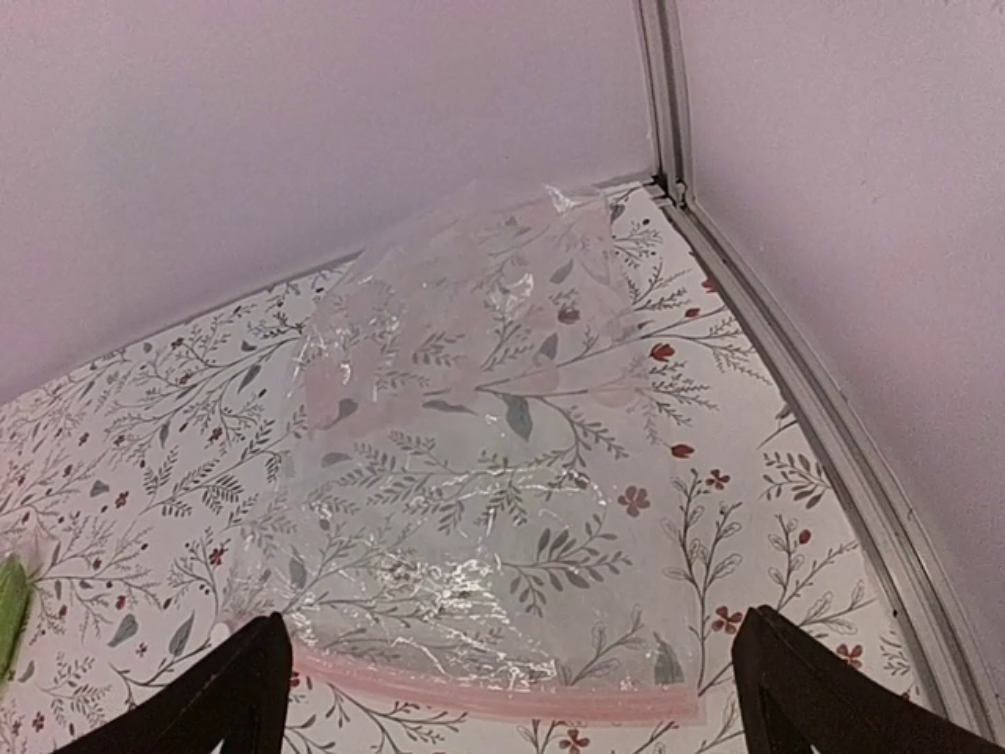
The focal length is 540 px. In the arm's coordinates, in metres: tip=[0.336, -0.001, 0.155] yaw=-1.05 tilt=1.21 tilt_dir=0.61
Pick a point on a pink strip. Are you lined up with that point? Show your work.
Pink strip: at (661, 702)
Going straight down, the gripper lands at: (593, 722)
Error right in the picture ≈ 0.030 m
Error up in the picture ≈ 0.005 m
Picture right, in the arm's axes = (cos(yaw), sin(yaw)) = (cos(-1.05), sin(-1.05)) = (0.498, -0.867)
Picture up, in the arm's axes = (-sin(yaw), cos(yaw)) = (0.867, 0.498)
Move = error right · picture right + error up · picture up = 0.030 · (0.498, -0.867) + 0.005 · (0.867, 0.498) = (0.019, -0.024) m
Target = tip + move = (0.336, -0.001) + (0.019, -0.024) = (0.355, -0.025) m
Distance to move = √(0.019² + (-0.024)²) = 0.031 m
Lined up (within 0.02 m)? 0.031 ≥ 0.02, so no
